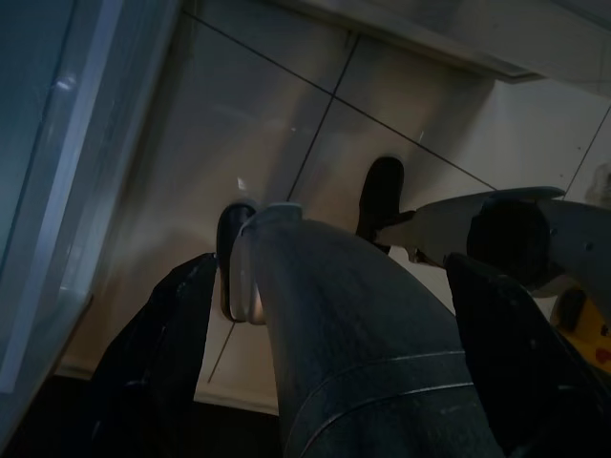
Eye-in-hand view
From this vantage point, how far off is the tiled floor near <285, 125>?
Answer: 60.5 cm
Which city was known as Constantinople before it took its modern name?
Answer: Istanbul, in Turkey, was formerly known as Constantinople.
How far from the camera would you say the spot at pixel <28, 328> is?
Answer: 29.5 cm
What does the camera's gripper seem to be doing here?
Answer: Possibly holding or reaching for something; it's unclear
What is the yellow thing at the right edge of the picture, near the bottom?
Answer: A partly hidden yellow object, hard to identify
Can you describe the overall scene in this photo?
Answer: This is a dim view looking down at a pale floor with dark lines between large tiles. A big rounded grey object reaches up from the bottom, with dark gripper-like shapes on either side of it. A pale, curved object comes in from the right, and a glassy or shiny panel runs along the left.
